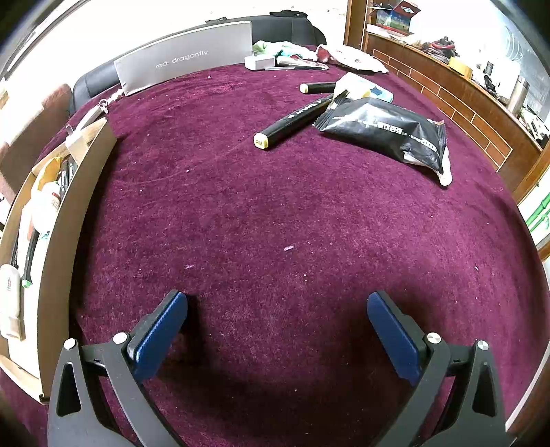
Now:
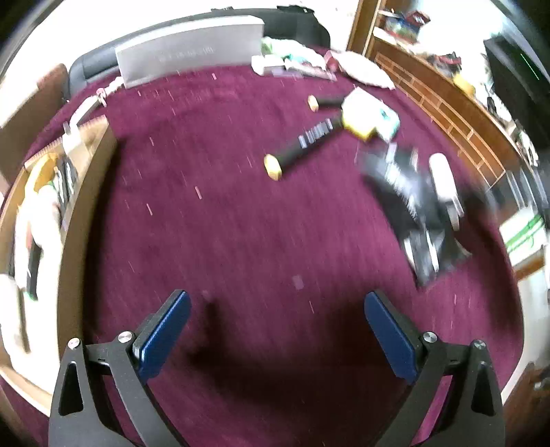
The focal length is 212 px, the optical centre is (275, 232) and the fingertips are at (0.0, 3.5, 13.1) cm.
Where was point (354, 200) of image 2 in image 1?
[350, 166]
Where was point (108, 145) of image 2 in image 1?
[107, 141]
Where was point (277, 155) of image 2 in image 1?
[265, 130]
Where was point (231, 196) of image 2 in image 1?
[219, 171]
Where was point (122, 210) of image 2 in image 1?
[116, 195]
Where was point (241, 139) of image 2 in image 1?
[232, 123]
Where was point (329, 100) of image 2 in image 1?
[320, 85]
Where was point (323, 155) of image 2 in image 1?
[314, 129]
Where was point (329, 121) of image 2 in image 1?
[318, 99]
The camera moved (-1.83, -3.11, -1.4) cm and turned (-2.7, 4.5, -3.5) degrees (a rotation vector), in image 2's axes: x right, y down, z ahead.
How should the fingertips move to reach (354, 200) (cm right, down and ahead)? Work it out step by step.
In image 1: (350, 166)
Lens distortion: small
Corrected for the turn = (350, 166) rotated by (2.7, -4.5, 3.5) degrees = (337, 161)
Shift in y = 161 − 200 = -39 px
Pixels from centre = 161 − 232 = -71 px
Depth = (focal length × move down − pixels from centre × move ahead) / shift = (212 × (-3.11) − (-71) × (-1.4)) / (-39) = (-659.32 − 99.4) / (-39) = -758.72 / (-39) = 19.5 cm
Right of the camera ≈ 7.6 cm
Down from the camera ≈ -3.1 cm
From the fingertips = (right, down, depth) − fingertips = (7.6, -3.1, 19.5) − (0.0, 3.5, 13.1) = (7.6, -6.6, 6.4) cm
Between the fingers? no
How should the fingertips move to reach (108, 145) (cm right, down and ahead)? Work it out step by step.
In image 1: (107, 141)
Lens distortion: too large to triangulate
Depth by eye ≈ 16.8 cm
Right of the camera ≈ -19.0 cm
Down from the camera ≈ -9.9 cm
From the fingertips = (right, down, depth) − fingertips = (-19.0, -9.9, 16.8) − (0.0, 3.5, 13.1) = (-19.0, -13.4, 3.7) cm
Between the fingers? no
